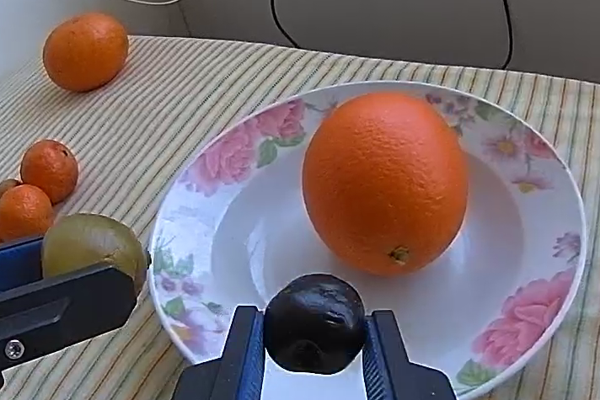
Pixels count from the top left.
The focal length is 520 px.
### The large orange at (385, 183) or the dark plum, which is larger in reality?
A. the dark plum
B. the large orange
B

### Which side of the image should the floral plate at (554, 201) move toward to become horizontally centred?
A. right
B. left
B

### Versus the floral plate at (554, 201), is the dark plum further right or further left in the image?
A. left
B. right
A

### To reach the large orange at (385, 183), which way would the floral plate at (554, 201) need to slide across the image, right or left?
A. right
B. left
B

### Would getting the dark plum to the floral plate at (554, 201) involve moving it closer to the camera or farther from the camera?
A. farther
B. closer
A

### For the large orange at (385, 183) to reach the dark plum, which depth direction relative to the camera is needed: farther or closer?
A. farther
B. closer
B

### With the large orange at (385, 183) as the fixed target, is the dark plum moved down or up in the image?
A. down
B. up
B

